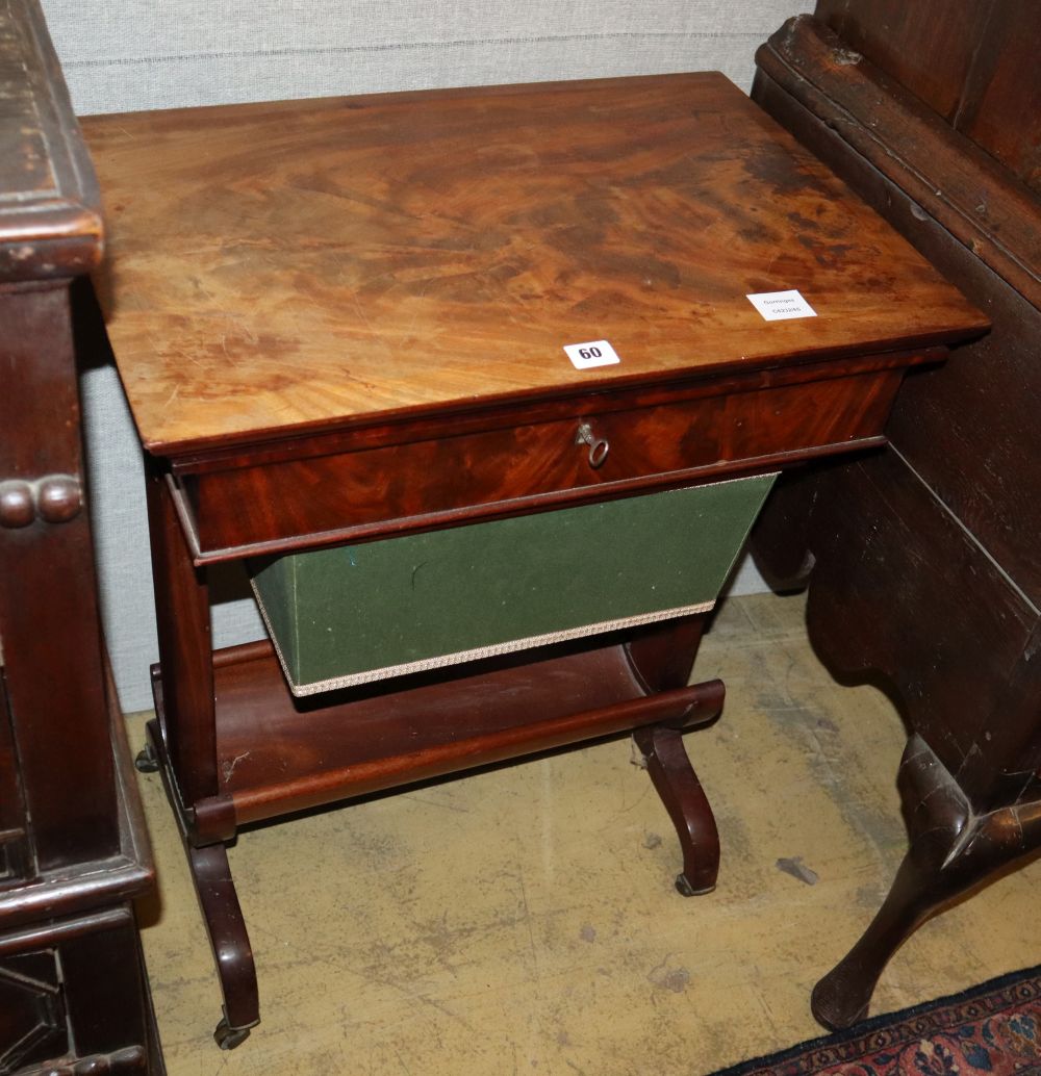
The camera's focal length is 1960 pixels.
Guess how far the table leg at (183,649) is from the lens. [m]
Somewhere near 1.663 m.
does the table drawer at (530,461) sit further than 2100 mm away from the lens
no
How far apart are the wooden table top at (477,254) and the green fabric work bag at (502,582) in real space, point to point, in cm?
27.7 cm or so.
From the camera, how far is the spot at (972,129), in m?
Its depth is about 1.624 m.
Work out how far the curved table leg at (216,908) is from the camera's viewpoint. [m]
Depth: 1.813 m.
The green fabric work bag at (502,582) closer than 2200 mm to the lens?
yes
